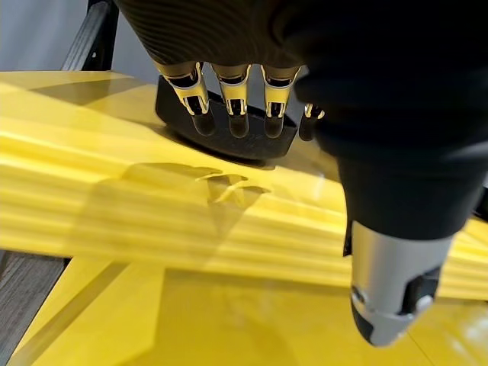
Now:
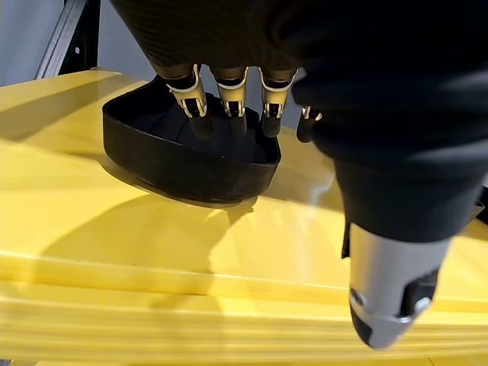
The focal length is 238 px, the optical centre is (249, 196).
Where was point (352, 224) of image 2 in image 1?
on the gripper
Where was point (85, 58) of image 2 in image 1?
[101, 61]
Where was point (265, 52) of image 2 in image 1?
on the gripper
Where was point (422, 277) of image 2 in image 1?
on the gripper
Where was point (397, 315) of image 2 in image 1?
on the gripper
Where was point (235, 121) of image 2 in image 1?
on the gripper
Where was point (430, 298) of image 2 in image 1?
on the gripper
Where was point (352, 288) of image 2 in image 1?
on the gripper
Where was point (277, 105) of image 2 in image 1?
on the gripper
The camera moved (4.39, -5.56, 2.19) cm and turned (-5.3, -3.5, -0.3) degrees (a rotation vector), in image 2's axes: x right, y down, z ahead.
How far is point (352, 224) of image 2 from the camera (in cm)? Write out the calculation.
In image 1: it moves with the camera, so can't triangulate
Depth by eye ≈ 6.7 cm
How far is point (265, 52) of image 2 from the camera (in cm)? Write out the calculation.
In image 1: it moves with the camera, so can't triangulate
Depth by eye ≈ 7.5 cm
